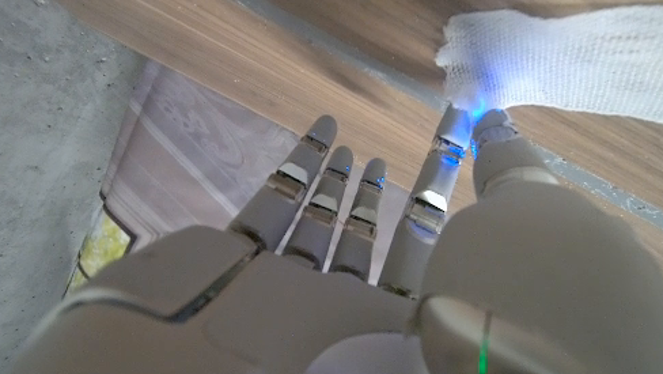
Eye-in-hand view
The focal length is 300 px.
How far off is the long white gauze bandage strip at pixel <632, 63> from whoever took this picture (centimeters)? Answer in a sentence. Relative to the camera, the long white gauze bandage strip at pixel <632, 63> sits at a depth of 9.3 centimetres.
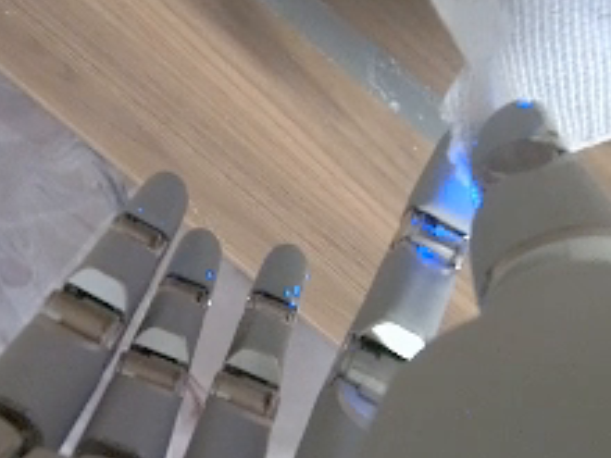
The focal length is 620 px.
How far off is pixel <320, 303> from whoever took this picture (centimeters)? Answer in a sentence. Relative to the camera, pixel <320, 303> sits at a depth of 40.0 centimetres.
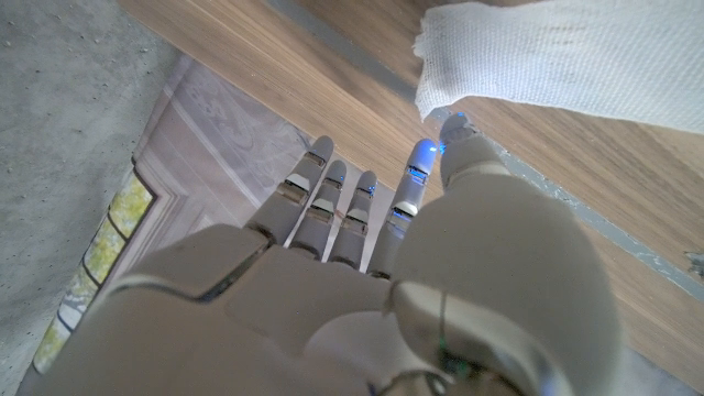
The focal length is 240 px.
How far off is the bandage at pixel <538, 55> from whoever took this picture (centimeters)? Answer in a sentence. Relative to the camera, the bandage at pixel <538, 55> sits at a depth of 10.8 centimetres.
